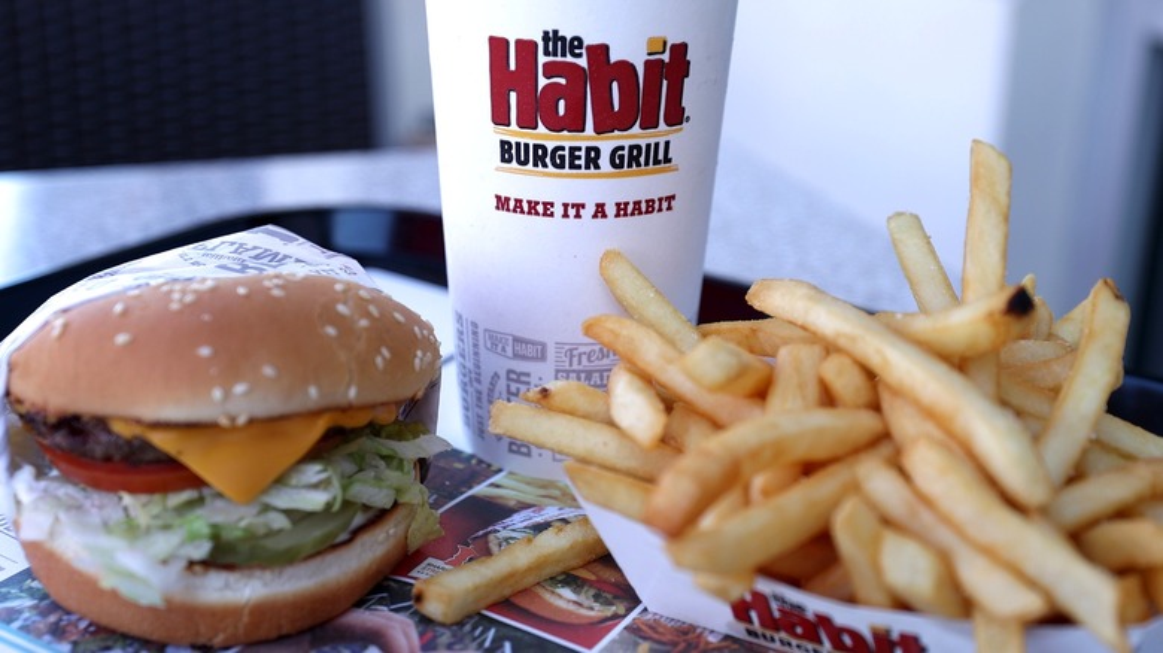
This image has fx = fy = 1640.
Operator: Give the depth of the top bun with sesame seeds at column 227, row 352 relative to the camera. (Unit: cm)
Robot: 42.3
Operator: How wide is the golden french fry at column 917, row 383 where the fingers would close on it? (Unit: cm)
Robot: 1.1
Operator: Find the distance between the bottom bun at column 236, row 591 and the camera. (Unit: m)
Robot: 0.425
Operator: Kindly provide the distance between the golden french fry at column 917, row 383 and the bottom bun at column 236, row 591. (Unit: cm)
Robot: 18.1
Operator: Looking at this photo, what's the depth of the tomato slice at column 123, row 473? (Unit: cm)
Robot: 42.3
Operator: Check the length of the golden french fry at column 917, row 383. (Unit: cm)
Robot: 8.4
